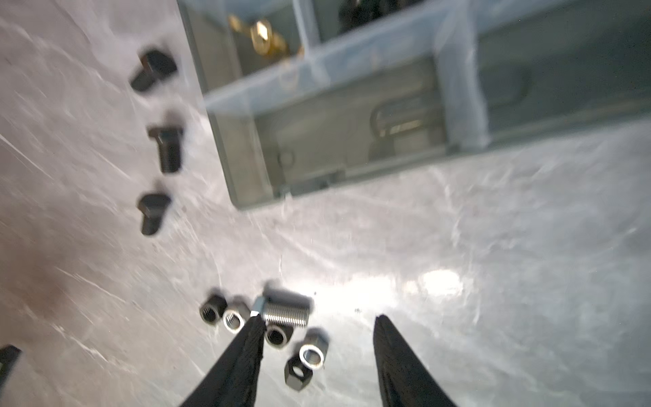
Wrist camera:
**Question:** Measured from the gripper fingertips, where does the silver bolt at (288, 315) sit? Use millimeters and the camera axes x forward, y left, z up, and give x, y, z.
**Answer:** (108, 26, -47)

